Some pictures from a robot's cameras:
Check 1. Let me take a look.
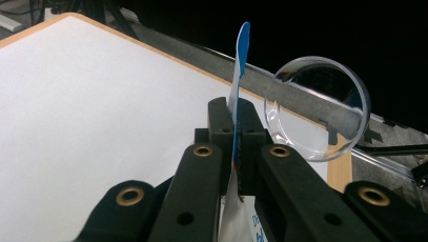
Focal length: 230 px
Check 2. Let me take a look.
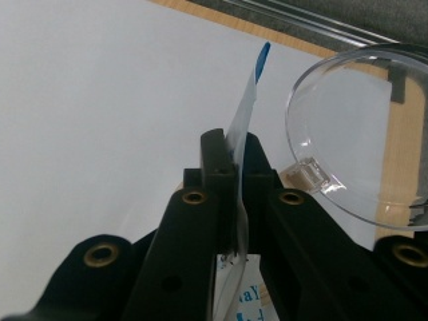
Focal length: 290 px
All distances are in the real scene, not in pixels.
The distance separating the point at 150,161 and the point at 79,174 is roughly 0.060 m.
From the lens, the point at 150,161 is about 0.254 m away.
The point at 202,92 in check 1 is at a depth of 0.369 m.
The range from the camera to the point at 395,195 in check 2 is 0.286 m.
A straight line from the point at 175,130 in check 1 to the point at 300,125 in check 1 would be 0.173 m long.
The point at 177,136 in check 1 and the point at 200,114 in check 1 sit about 0.055 m from each other.
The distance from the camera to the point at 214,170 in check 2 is 0.089 m.
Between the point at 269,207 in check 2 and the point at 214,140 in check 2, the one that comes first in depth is the point at 269,207 in check 2.
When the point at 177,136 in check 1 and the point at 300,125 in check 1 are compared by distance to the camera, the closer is the point at 300,125 in check 1.
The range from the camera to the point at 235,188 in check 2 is 0.087 m.
